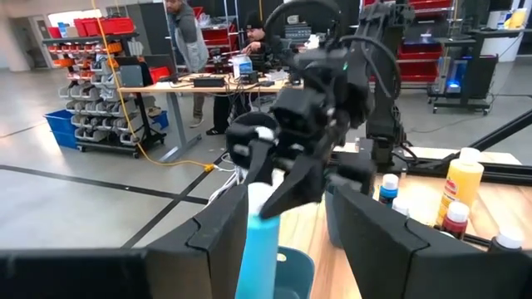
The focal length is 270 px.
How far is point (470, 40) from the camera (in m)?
3.211
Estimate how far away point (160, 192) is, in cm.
223.8
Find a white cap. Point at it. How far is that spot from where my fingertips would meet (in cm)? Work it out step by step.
Where the fingertips would meet: pixel (293, 198), depth ≈ 11.0 cm
White cap: pixel (459, 210), depth ≈ 42.3 cm
Ahead = object depth - fingertip depth = 42.3 - 11.0 = 31.3 cm
Right of the fingertips ≈ 29.3 cm
Down from the fingertips ≈ 7.4 cm
Straight-line distance = sqrt(ahead^2 + right^2 + down^2) = sqrt(31.3^2 + 29.3^2 + 7.4^2) = 43.5 cm
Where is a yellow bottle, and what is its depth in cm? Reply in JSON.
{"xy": [466, 169], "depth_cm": 45.9}
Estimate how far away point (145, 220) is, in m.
1.918
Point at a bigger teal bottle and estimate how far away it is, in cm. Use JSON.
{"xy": [259, 227], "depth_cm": 25.2}
